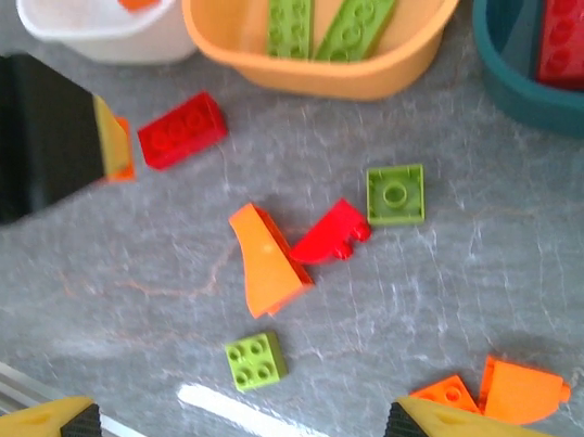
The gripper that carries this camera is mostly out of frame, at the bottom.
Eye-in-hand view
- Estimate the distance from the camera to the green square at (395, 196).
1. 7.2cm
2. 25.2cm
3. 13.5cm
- 2
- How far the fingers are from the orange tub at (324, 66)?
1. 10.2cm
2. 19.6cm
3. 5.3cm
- 2
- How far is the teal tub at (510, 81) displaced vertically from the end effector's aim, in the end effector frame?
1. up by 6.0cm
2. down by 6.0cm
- 1
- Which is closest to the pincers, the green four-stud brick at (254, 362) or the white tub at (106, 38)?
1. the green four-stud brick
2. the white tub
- 1
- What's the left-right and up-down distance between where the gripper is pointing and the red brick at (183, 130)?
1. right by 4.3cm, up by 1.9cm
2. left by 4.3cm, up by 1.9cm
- 2
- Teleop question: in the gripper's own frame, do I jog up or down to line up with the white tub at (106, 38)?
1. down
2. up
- 2
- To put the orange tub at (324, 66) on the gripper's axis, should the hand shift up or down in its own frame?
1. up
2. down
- 1
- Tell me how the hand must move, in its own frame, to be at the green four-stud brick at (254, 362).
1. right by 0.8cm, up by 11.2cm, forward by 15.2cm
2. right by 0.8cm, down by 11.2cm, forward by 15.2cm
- 2
